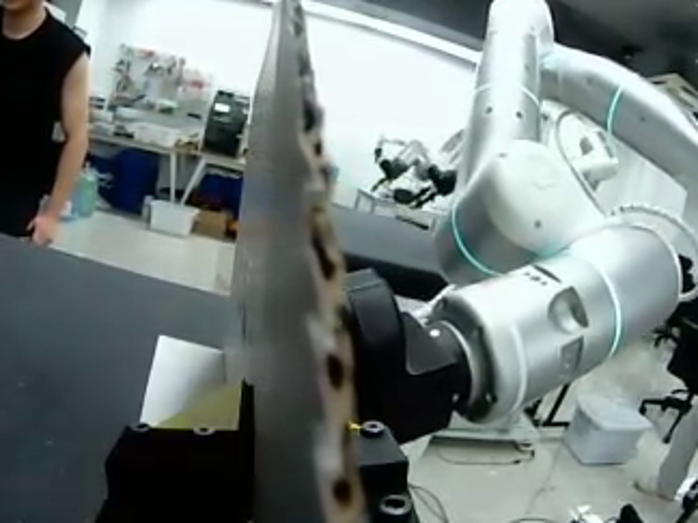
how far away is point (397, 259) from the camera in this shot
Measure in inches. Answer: 55.4 in
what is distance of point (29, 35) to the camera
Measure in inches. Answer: 34.1 in
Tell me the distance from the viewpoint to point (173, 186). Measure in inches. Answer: 167.7 in
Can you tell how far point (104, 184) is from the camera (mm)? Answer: 4038 mm
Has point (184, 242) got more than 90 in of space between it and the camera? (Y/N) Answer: Y
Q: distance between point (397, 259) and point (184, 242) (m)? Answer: 2.840 m
